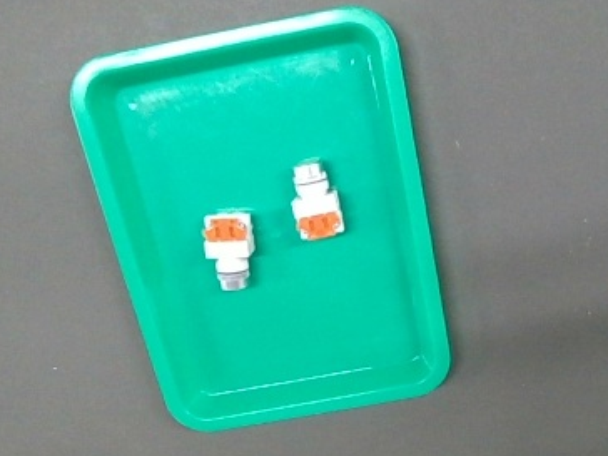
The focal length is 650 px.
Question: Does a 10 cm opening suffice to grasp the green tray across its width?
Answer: No.

